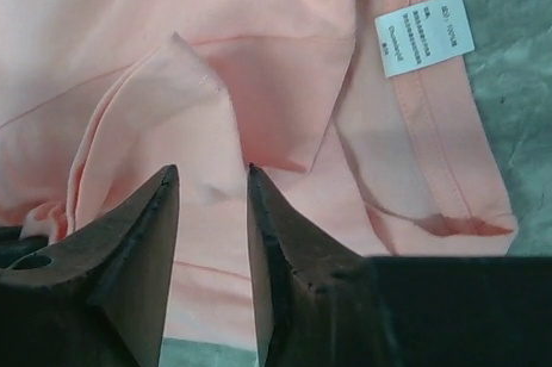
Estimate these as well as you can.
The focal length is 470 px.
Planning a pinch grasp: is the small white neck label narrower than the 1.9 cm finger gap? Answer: nope
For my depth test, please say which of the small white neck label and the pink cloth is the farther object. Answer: The pink cloth, I'd say.
